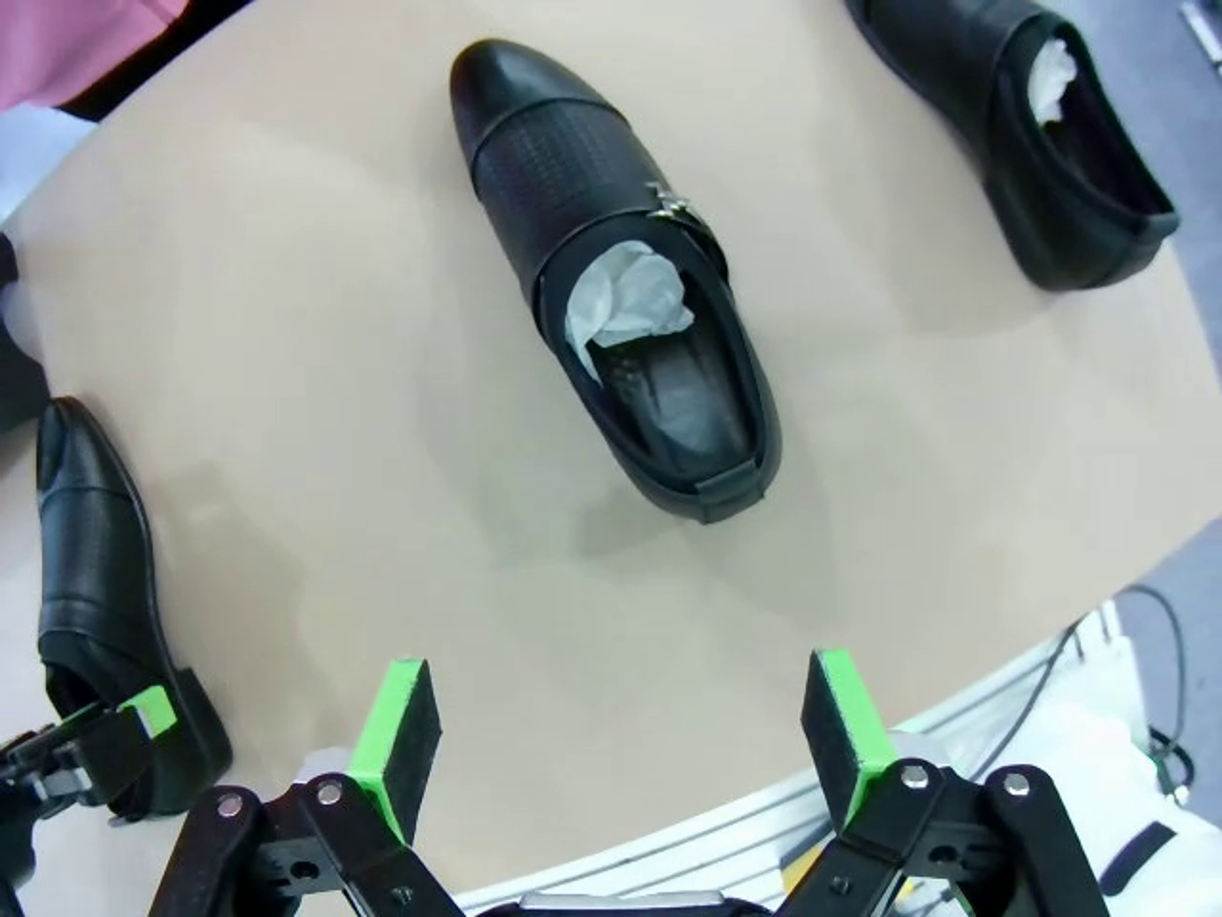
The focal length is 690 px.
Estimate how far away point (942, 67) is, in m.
0.285
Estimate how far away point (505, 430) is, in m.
0.355
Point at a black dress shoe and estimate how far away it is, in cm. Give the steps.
Position in the image: (569, 186)
Edges: (533, 314), (708, 227)
Size in pixels = sqrt((708 - 533)^2 + (314 - 227)^2) = 195 px
Real size: about 7.9 cm
Depth = focal length * real size / size in pixels = 690 * 7.9 / 195 = 28.0 cm
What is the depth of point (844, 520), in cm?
34.5
